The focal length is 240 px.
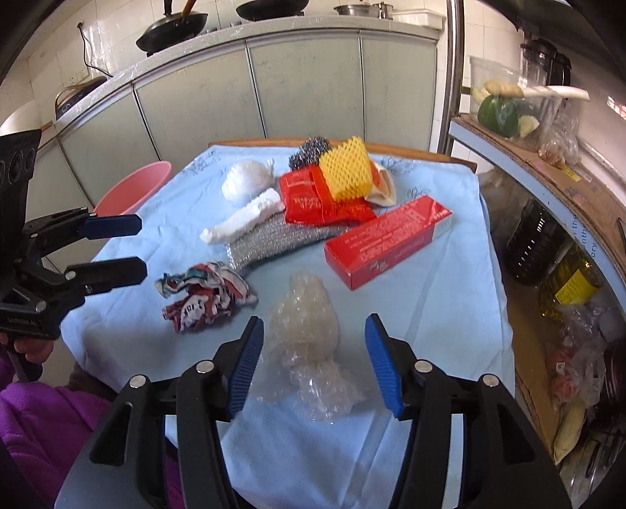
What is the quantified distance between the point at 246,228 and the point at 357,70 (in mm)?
818

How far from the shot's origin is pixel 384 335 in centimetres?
9.9

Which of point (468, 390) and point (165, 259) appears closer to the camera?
point (468, 390)

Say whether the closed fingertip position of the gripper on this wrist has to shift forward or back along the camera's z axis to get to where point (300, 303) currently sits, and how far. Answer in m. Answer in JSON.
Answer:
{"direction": "forward", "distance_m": 0.021}

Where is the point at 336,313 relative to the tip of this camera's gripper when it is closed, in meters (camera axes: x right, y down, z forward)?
(0.017, 0.008, 0.060)

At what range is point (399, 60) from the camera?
26.13 inches

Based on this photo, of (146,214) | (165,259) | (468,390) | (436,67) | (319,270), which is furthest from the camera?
(436,67)

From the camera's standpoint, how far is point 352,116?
816 mm

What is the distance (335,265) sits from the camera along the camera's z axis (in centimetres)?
20.6

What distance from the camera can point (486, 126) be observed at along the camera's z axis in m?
0.341

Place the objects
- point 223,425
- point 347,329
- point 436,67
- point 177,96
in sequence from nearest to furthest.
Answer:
point 223,425
point 347,329
point 177,96
point 436,67

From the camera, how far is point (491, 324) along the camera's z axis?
0.149 meters

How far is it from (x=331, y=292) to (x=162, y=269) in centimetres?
19.2

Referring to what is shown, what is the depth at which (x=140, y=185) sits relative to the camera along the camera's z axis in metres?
0.469

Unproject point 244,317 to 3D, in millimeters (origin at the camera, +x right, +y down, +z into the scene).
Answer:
(-58, 50, 193)

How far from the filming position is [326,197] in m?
0.247

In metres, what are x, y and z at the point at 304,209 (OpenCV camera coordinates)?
(-0.009, -0.047, 0.232)

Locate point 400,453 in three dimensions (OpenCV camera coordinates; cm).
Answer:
(5.6, 12.6, 10.9)

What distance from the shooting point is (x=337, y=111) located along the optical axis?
78.6 cm

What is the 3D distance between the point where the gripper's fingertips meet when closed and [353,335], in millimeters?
58

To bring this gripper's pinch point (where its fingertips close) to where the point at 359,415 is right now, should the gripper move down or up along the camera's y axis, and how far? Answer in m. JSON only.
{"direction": "down", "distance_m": 0.067}

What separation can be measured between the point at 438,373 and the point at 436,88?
3.888ft

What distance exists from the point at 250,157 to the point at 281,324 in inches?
12.99

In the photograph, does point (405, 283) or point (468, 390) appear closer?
point (468, 390)

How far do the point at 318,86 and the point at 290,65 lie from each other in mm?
132

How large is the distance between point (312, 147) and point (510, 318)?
26.80 inches

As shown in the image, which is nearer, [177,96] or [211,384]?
[211,384]
